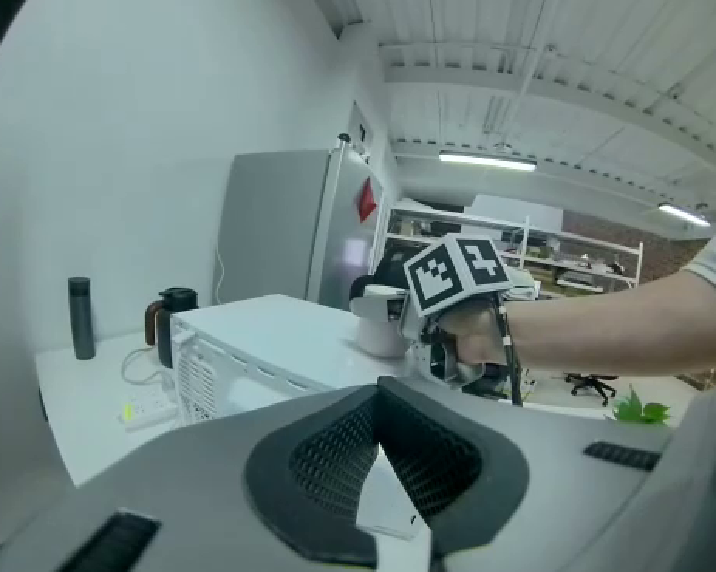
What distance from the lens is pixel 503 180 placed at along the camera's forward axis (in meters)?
2.997

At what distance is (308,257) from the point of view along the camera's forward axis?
2.512ft

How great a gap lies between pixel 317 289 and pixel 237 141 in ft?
2.538

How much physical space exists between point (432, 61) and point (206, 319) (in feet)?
7.850

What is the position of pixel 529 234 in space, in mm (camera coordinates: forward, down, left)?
(2839, -724, -2489)

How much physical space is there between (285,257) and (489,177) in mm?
3592

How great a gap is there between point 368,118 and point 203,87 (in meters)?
1.273

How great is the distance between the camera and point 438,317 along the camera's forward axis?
0.778 feet

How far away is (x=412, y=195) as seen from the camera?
414.7 cm

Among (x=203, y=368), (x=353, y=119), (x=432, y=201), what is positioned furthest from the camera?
(x=432, y=201)

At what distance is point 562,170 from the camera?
236.9cm

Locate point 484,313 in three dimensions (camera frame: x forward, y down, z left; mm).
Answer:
(217, 29, -128)

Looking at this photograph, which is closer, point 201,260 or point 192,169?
point 192,169

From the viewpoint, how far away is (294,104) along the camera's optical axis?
1095 millimetres

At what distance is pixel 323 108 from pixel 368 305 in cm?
153.7

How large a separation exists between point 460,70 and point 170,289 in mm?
2461

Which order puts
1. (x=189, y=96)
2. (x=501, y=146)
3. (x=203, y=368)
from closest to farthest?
1. (x=203, y=368)
2. (x=189, y=96)
3. (x=501, y=146)

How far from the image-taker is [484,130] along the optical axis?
224.8 centimetres

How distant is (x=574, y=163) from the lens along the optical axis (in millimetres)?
2177

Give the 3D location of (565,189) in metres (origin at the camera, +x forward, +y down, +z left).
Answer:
(2.660, -1.459, -3.210)

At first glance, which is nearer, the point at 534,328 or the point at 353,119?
the point at 534,328

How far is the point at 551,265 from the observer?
2552mm

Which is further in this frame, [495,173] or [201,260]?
[495,173]
